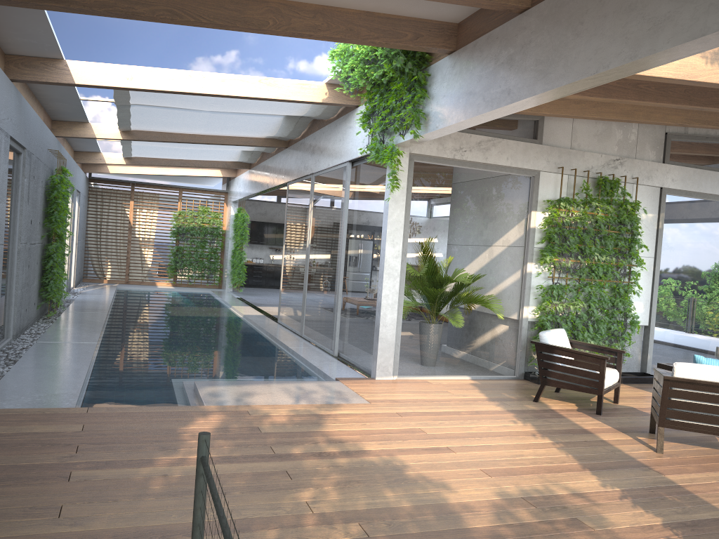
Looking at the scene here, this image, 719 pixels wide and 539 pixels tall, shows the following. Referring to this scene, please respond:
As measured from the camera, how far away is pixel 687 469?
4706mm

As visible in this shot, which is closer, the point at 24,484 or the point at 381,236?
the point at 24,484

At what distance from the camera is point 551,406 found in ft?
21.4

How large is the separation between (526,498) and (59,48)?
6365mm

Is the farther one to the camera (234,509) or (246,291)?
(246,291)

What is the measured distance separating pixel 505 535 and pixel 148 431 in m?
2.71

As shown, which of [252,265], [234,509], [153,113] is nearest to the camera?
[234,509]

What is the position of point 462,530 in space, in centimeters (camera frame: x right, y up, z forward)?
(55, -141, 335)

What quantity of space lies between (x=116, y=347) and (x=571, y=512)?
6.70m

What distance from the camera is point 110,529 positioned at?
121 inches

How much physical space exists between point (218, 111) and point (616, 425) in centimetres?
741

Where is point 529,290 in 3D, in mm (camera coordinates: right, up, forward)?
(2154, -262, 7879)

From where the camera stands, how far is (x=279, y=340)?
390 inches

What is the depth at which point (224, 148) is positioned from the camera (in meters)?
13.1

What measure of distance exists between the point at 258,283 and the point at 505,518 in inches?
724

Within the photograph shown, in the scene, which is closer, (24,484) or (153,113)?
(24,484)

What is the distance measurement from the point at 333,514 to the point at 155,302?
12.4 metres

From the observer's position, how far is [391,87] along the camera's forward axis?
21.6 ft

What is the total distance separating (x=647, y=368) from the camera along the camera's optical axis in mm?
8599

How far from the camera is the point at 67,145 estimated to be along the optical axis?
43.6 feet

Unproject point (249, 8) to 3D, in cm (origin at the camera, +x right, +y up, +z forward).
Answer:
(-92, 218, 520)

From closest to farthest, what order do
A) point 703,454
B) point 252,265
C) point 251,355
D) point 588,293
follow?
1. point 703,454
2. point 588,293
3. point 251,355
4. point 252,265

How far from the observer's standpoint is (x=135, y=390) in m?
6.24
